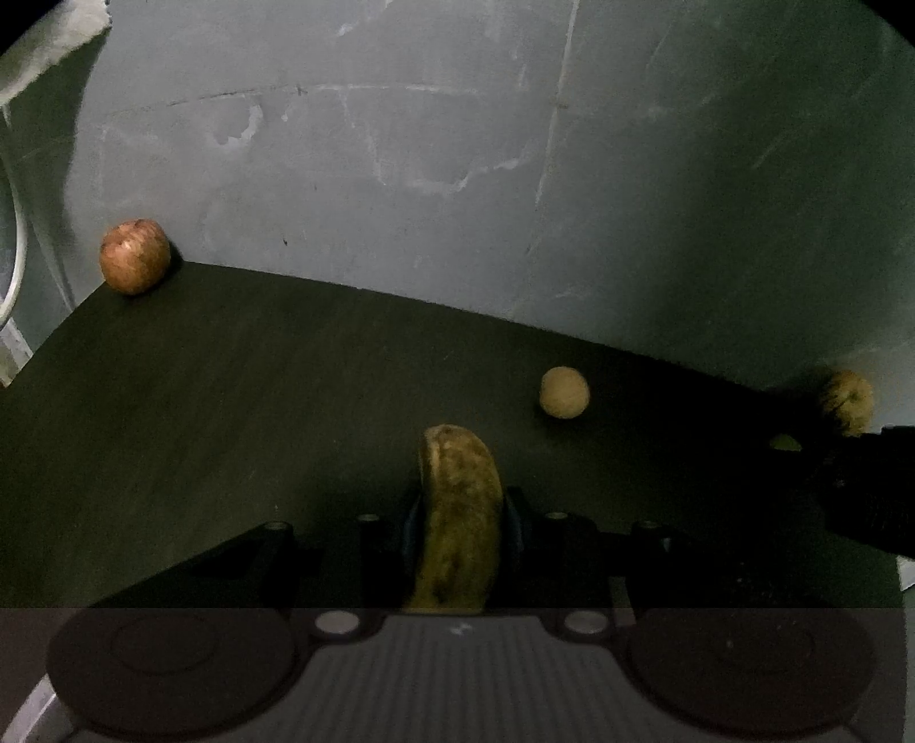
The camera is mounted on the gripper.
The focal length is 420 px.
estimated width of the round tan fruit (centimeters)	3
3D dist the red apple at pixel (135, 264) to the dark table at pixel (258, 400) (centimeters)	17
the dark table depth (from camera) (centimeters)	21
